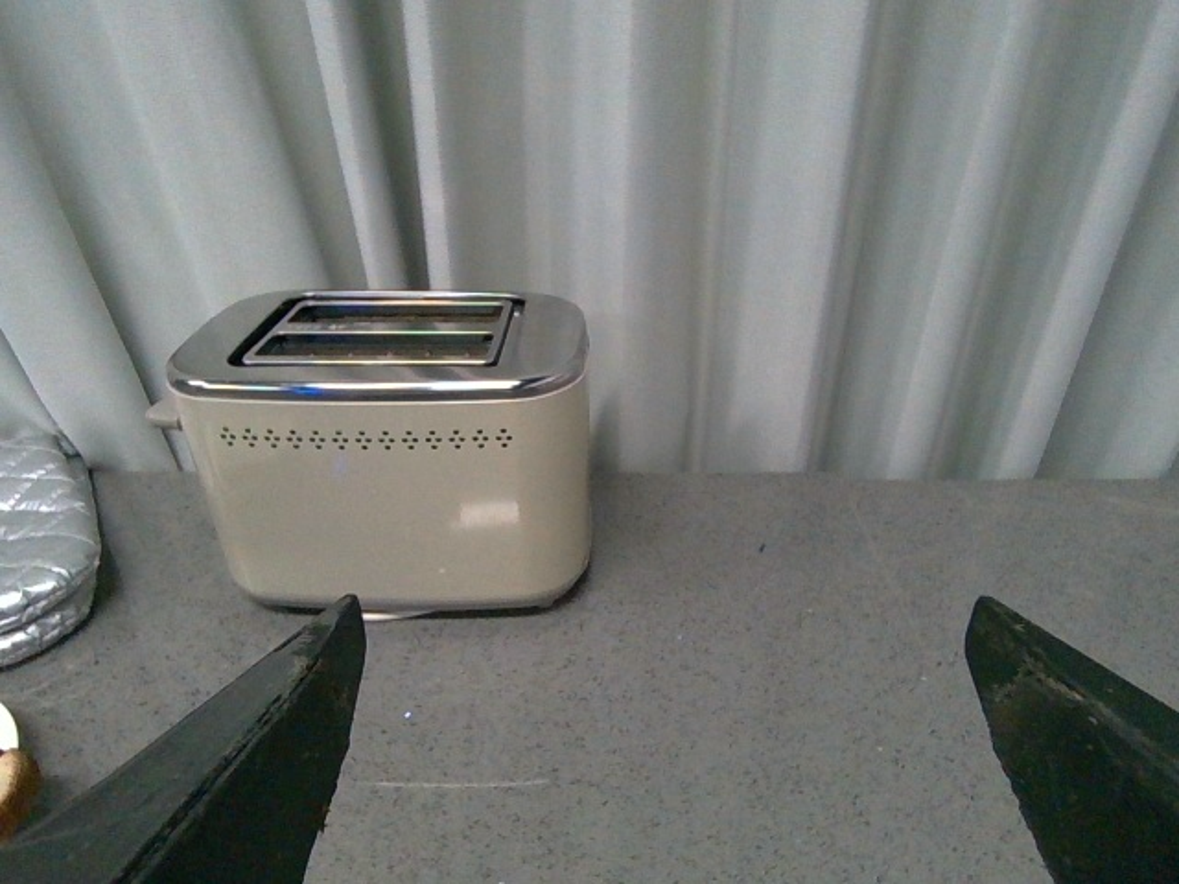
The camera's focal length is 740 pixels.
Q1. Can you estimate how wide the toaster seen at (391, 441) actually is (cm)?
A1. 23.7

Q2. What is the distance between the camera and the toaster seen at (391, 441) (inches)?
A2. 16.4

